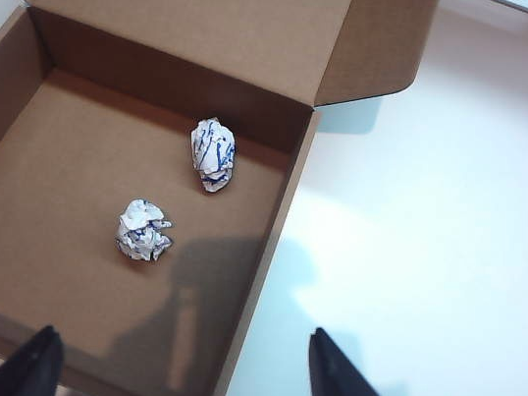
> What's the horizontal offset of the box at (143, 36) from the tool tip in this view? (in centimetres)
left: 5.0 centimetres
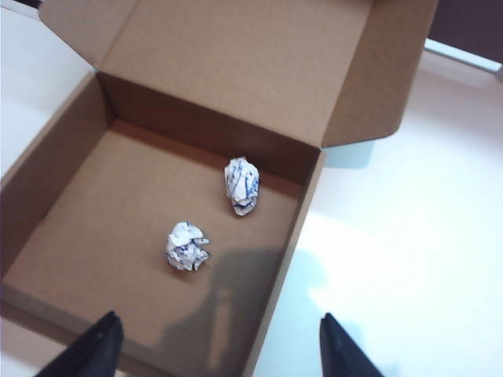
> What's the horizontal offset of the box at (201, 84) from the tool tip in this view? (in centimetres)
left: 4.0 centimetres
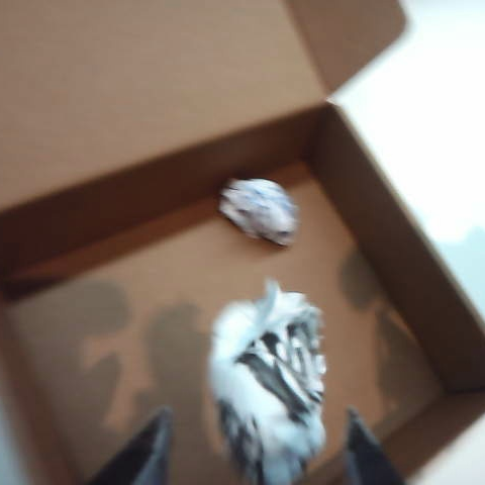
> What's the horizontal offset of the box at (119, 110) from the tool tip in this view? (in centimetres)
left: 7.9 centimetres
